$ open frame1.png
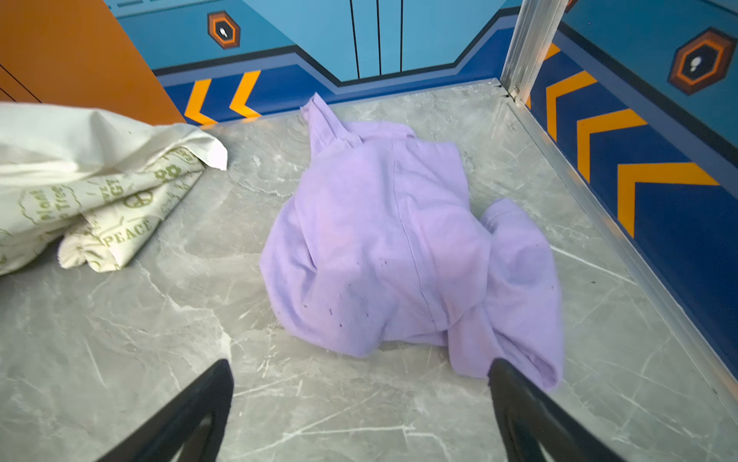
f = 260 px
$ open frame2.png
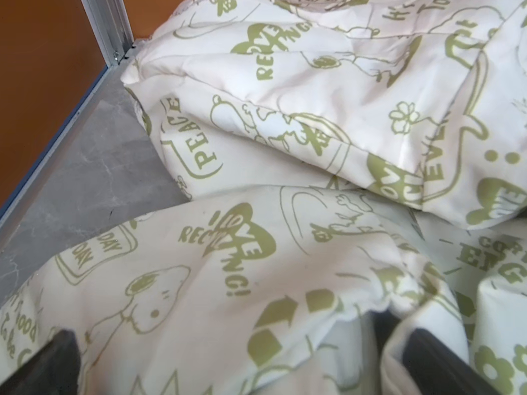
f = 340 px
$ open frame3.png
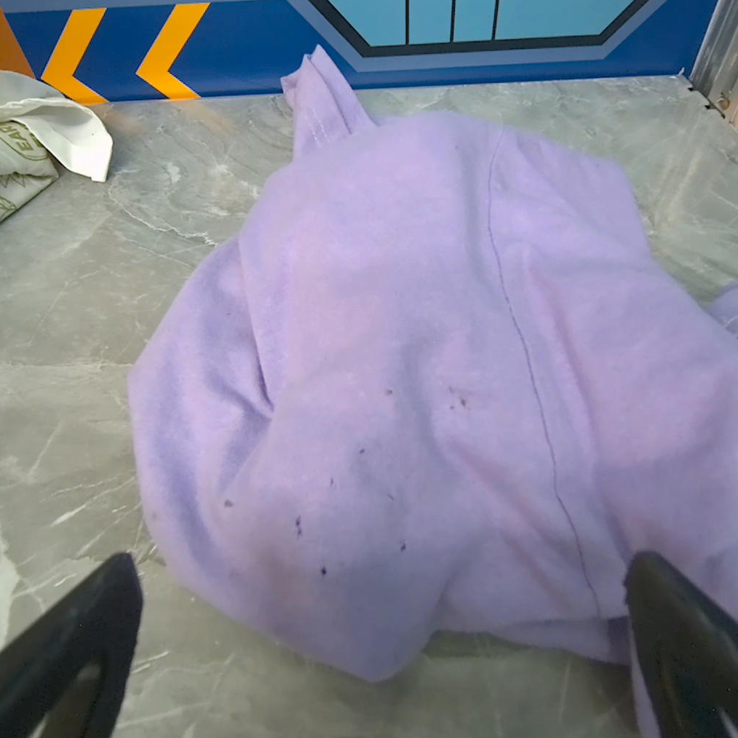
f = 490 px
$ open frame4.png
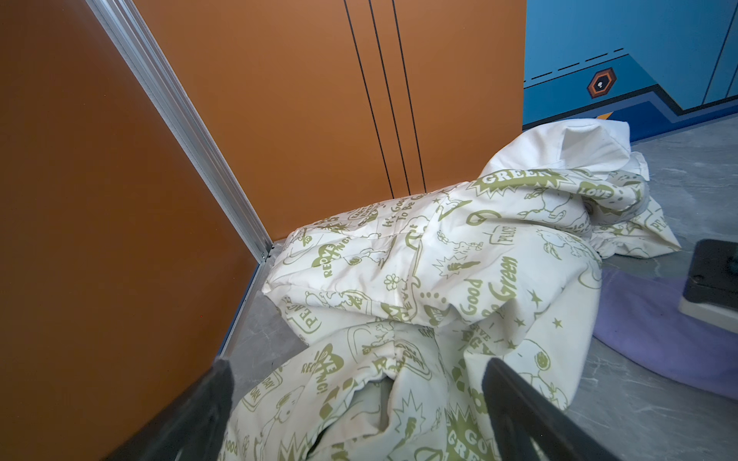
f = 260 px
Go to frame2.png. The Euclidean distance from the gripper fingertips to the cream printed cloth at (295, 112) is 10.1 cm.
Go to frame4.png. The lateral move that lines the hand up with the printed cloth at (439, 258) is 6.7 cm right.
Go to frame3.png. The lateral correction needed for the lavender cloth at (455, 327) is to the right.
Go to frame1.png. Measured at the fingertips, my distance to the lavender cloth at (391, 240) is 12.1 cm.
